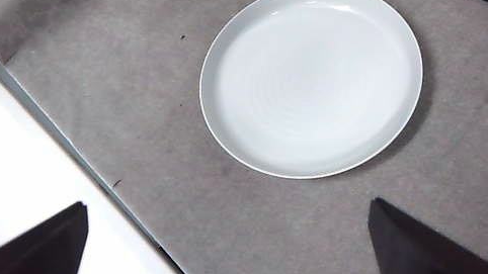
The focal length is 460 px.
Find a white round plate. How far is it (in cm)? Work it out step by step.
Location: (312, 76)
Edge pixels: (200, 81), (421, 81)
Size in the image = 421 - 200 = 221 px
Physical size ≈ 18.3 cm
Depth = focal length × physical size / size in the image = 460 × 18.3 / 221 = 38.1 cm
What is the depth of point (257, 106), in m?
0.398
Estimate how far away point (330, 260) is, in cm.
33.1
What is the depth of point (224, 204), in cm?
37.3
